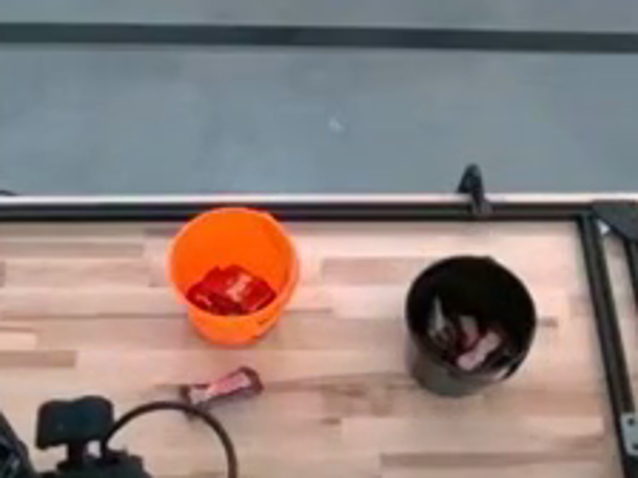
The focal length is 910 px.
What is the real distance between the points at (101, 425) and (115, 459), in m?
0.066
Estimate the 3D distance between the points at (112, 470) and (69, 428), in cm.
8.0
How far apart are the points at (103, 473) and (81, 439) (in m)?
0.060
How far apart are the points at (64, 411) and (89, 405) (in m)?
0.026
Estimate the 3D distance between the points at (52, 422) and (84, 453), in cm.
3.7
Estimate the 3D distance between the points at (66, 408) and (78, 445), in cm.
3.3
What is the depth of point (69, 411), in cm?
73.9
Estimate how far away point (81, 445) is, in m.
0.733
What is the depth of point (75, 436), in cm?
72.9
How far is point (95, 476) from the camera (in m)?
0.675
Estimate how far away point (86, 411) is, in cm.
73.0
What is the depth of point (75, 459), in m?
0.731
